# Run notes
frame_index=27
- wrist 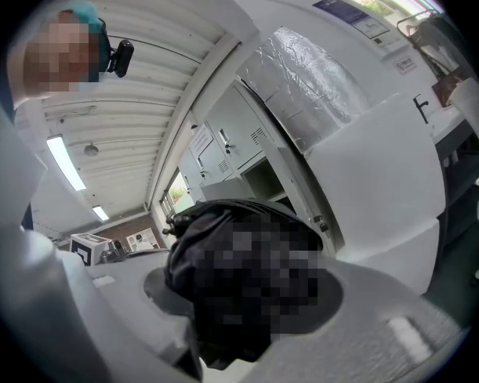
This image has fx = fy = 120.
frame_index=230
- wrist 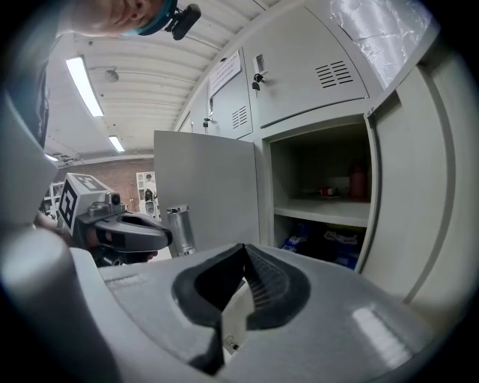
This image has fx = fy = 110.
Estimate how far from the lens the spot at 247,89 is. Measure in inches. 11.7
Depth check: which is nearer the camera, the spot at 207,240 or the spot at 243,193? spot at 207,240
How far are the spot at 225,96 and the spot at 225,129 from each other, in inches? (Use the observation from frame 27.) 8.0
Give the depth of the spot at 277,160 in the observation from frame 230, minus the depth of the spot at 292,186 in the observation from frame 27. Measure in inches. 3.6
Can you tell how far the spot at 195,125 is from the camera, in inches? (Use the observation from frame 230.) 24.9
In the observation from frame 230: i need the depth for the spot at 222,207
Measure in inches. 10.7
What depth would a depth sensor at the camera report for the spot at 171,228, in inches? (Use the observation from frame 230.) 7.7
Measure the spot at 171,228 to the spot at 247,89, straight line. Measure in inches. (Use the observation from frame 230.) 17.5
